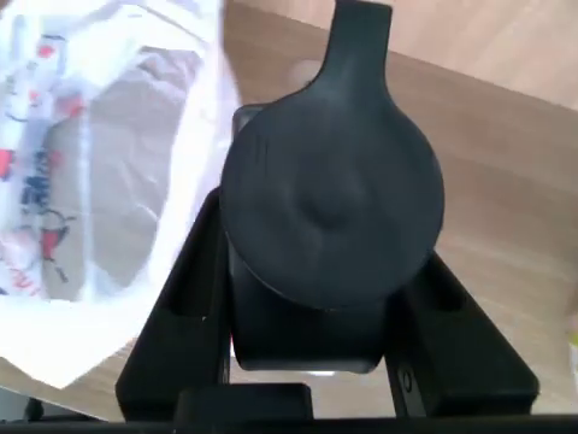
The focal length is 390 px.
Q1. depth from camera for the spot at <543, 221>
1) 46.3 cm
2) 73.7 cm
A1. 1

Q2. depth from camera for the spot at <201, 121>
1) 20.0 cm
2) 32.4 cm
A2. 2

Q3. depth from camera for the spot at <184, 29>
1) 66.3 cm
2) 35.1 cm
A3. 2

